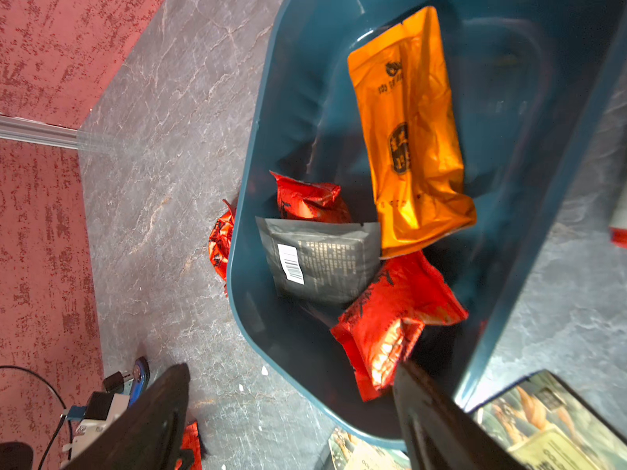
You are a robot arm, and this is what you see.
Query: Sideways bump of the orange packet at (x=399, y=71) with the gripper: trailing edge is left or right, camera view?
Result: left
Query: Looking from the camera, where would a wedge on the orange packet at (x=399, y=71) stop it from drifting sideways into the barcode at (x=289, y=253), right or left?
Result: left
